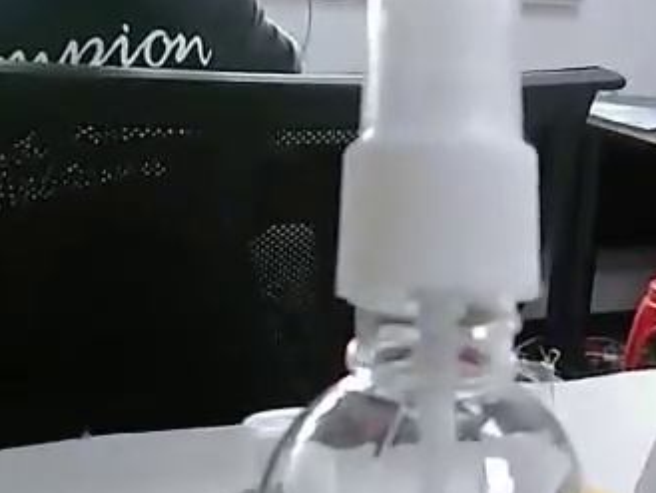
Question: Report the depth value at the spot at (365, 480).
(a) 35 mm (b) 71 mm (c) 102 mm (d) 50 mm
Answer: c

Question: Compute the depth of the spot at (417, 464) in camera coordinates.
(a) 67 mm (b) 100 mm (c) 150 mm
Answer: b

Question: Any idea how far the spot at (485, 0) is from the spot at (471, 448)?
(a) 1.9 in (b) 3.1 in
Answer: a

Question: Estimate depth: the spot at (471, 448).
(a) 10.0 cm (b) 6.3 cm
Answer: a

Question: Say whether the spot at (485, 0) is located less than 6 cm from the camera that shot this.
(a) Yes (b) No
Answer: b

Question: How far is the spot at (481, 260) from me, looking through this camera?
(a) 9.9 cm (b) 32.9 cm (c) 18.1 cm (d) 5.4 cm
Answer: a

